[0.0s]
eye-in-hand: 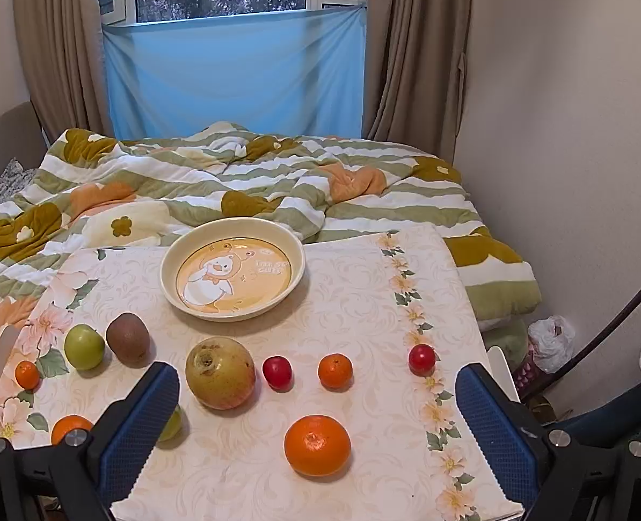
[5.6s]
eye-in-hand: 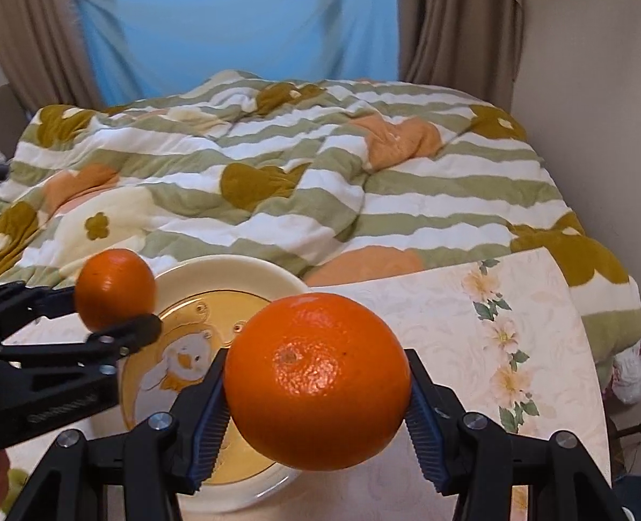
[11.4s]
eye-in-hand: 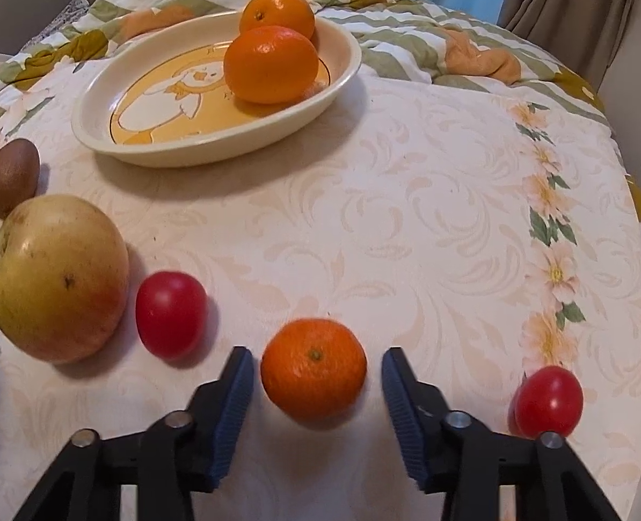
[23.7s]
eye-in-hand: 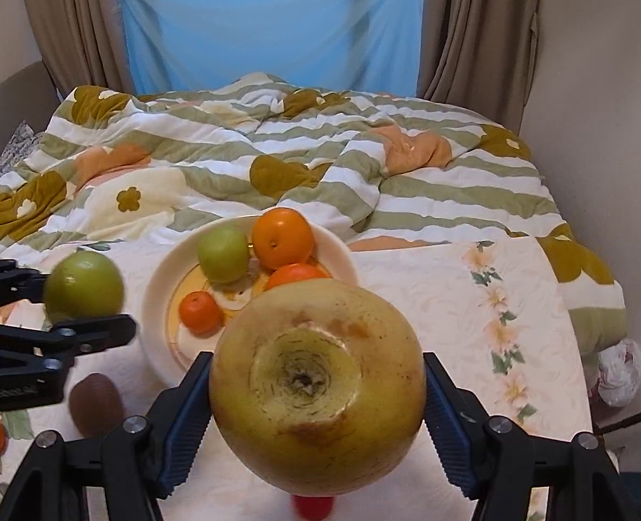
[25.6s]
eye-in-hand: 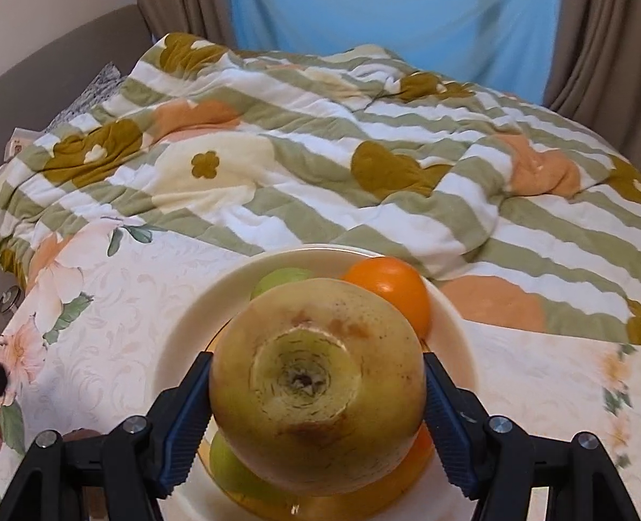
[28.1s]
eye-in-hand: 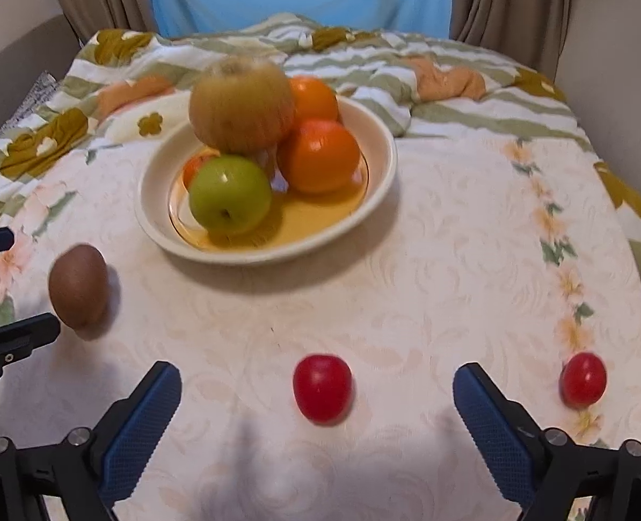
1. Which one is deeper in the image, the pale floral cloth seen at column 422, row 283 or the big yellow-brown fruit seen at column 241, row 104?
The pale floral cloth
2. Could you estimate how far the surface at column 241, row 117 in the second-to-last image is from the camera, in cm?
75.7 cm
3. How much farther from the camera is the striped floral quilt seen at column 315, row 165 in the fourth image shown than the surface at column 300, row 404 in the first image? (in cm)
46.3 cm
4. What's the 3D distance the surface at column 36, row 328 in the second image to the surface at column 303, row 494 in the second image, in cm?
33.9 cm
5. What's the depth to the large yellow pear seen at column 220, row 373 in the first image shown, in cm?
27.8 cm
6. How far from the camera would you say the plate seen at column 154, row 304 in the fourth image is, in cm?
27.4 cm
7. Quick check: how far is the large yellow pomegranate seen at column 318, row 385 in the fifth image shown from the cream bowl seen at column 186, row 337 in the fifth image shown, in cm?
15.8 cm
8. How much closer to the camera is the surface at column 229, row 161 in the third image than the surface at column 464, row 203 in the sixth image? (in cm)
6.4 cm
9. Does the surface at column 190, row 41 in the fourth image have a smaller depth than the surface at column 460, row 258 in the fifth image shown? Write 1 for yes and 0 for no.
0
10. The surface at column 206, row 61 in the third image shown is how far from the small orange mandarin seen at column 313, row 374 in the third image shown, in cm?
26.1 cm
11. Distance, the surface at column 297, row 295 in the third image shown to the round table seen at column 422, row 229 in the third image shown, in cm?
6.9 cm
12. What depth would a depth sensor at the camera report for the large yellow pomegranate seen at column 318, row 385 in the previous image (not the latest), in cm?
7.5 cm
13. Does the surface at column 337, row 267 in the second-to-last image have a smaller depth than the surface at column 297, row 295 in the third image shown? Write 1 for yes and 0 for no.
0
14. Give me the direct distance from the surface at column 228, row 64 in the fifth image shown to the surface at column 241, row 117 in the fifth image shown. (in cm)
18.9 cm
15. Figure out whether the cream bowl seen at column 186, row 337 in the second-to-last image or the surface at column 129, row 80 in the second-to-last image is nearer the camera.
The cream bowl seen at column 186, row 337 in the second-to-last image
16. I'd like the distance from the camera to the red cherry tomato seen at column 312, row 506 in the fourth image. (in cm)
17.1 cm
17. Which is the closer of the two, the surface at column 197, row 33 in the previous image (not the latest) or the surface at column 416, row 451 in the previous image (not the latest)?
The surface at column 416, row 451 in the previous image (not the latest)
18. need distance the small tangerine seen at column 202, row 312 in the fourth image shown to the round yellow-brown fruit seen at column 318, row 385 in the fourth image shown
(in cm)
21.1 cm
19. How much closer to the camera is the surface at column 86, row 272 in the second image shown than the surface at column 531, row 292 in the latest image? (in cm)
3.0 cm
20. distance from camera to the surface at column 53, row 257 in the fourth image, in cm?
34.6 cm
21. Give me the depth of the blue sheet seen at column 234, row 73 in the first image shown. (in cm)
138.0 cm
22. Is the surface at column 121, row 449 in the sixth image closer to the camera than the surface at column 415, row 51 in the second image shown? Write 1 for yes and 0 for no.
1
